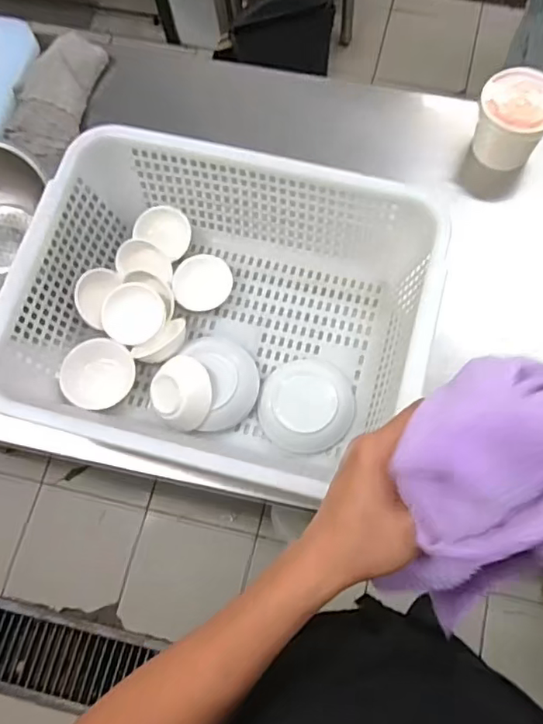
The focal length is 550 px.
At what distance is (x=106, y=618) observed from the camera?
1.383 meters

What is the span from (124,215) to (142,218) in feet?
0.073

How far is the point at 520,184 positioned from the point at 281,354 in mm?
411

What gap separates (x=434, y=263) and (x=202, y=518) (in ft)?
3.625

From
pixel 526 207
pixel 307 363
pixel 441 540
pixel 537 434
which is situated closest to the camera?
pixel 537 434

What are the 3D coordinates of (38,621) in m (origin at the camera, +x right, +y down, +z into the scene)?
(-0.592, 0.667, 1.396)

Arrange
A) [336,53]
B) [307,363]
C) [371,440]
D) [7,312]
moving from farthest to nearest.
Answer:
[336,53]
[307,363]
[7,312]
[371,440]

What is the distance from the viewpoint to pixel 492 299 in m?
0.713

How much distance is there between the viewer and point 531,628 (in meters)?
1.246

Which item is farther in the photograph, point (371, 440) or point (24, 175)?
point (24, 175)

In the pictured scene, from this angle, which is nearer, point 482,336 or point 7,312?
point 7,312

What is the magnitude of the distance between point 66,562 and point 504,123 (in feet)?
4.578

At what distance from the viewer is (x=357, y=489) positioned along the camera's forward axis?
1.115 ft

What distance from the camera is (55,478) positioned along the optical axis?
151.6cm

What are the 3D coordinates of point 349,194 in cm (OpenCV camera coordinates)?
(8.8, -18.3, 62.4)

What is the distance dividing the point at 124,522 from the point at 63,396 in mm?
906

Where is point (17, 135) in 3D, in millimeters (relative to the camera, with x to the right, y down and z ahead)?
(-337, -299, 789)

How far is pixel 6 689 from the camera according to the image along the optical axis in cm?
135.1

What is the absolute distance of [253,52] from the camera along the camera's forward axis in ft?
5.781

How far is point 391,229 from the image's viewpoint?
0.643 m

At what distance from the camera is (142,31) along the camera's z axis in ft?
6.779

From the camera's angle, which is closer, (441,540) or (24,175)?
(441,540)

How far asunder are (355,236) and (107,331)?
0.313 m
